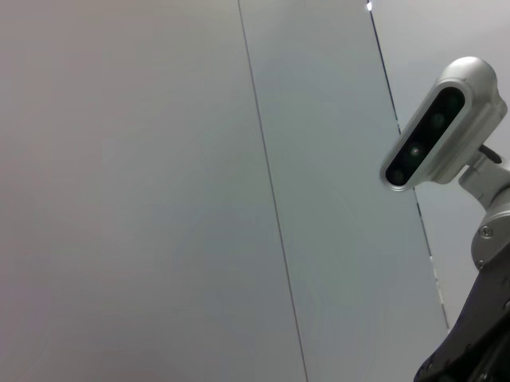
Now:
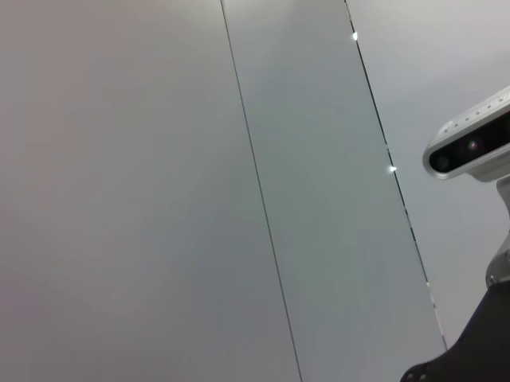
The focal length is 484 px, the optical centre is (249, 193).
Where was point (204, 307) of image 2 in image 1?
[205, 264]
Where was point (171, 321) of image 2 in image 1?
[172, 275]
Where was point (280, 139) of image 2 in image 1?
[287, 101]
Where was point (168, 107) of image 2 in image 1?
[173, 62]
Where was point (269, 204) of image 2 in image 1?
[274, 166]
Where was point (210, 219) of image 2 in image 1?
[214, 177]
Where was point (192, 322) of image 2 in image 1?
[193, 278]
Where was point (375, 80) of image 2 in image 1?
[387, 46]
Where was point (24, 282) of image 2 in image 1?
[25, 228]
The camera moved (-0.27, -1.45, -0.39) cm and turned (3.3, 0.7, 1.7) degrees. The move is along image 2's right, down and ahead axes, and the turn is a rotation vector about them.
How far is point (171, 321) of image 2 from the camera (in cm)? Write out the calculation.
Same point in image 1: (172, 275)
Lens distortion: small
Corrected for the turn = (172, 275) rotated by (-3.3, -0.7, -1.7) degrees = (168, 307)
Shift in y = 307 - 321 = -14 px
Pixels from centre = 307 - 193 = 114 px
Depth = (focal length * move down - pixels from centre * move ahead) / shift = (484 * (-1.45) - 114 * (-0.39)) / (-14) = (-701.8 - (-44.46)) / (-14) = -657.34 / (-14) = 47.0 cm
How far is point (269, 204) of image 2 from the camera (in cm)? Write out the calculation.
Same point in image 1: (274, 166)
Lens distortion: small
Corrected for the turn = (274, 166) rotated by (-3.3, -0.7, -1.7) degrees = (268, 193)
Shift in y = 193 - 204 = -11 px
Pixels from centre = 193 - 193 = 0 px
Depth = (focal length * move down - pixels from centre * move ahead) / shift = (484 * (-1.45) - 0 * (-0.39)) / (-11) = (-701.8 - 0) / (-11) = -701.8 / (-11) = 63.8 cm
